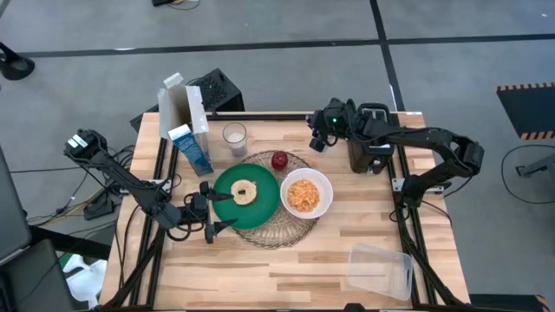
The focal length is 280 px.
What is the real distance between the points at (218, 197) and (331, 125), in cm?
42.1
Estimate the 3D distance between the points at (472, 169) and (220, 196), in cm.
68.1
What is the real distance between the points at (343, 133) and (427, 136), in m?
0.224
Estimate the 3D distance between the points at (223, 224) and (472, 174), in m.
0.668
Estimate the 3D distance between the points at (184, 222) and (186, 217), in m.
0.018
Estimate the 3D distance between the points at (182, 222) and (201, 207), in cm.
8.8
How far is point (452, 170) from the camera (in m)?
0.707
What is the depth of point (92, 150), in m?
0.755
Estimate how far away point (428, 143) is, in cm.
69.0
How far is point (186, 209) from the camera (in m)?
0.803
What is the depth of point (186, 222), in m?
0.798
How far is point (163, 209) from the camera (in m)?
0.722
